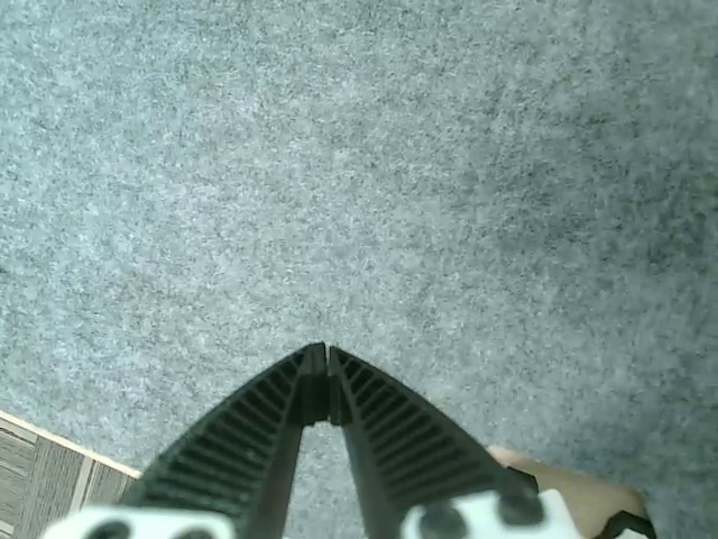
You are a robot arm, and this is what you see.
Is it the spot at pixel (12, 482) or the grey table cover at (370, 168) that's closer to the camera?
the grey table cover at (370, 168)
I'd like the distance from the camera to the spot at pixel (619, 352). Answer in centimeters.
22.6 cm
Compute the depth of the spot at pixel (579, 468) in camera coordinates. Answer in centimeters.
23.2 cm
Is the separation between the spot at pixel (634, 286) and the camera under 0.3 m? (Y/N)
Y
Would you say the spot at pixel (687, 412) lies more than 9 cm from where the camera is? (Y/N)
Y
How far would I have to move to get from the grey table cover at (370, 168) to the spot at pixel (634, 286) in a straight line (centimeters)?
12.8 cm
